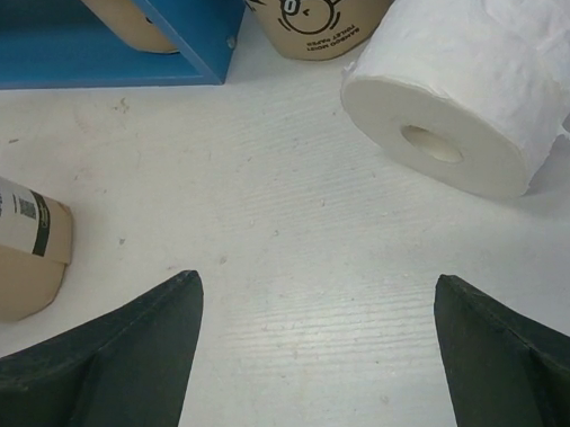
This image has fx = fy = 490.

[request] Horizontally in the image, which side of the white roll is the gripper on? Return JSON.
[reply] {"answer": "left"}
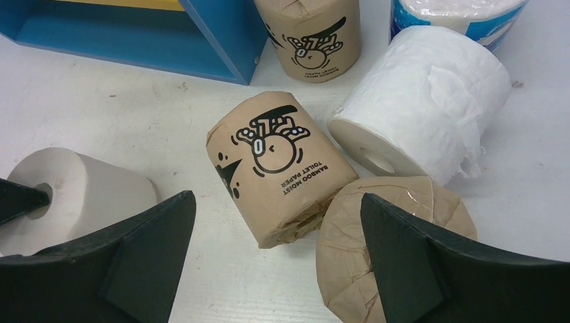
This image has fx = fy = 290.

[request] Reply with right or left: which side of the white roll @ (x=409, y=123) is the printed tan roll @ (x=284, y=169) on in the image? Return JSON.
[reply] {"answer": "left"}
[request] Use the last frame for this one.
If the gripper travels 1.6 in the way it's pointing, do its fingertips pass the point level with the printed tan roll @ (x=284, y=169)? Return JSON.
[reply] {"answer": false}
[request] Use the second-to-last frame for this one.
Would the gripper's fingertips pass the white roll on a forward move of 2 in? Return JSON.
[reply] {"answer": false}
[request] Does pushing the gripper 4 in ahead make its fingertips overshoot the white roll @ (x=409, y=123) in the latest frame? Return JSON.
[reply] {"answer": true}
